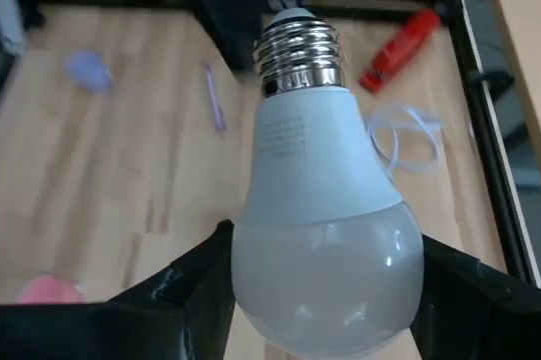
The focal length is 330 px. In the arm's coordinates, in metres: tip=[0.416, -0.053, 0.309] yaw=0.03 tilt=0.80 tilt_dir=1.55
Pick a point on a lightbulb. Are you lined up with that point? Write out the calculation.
Lightbulb: pixel (330, 264)
Where the gripper would land if lowered straight down: (317, 237)
Error right in the picture ~ -0.001 m
Error up in the picture ~ -0.015 m
Picture right, in the arm's axes = (cos(yaw), sin(yaw)) = (cos(0.03), sin(0.03)) = (1.000, 0.030)
Picture up, in the arm's axes = (-sin(yaw), cos(yaw)) = (-0.030, 1.000)
Move = error right * picture right + error up * picture up = -0.001 * (1.000, 0.030) + (-0.015) * (-0.030, 1.000) = (-0.001, -0.015) m
Target = tip + move = (0.416, -0.053) + (-0.001, -0.015) = (0.415, -0.068) m
Length of the move = sqrt((-0.001)**2 + (-0.015)**2) = 0.015 m
Lined up (within 0.02 m)? 0.015 < 0.02, so yes
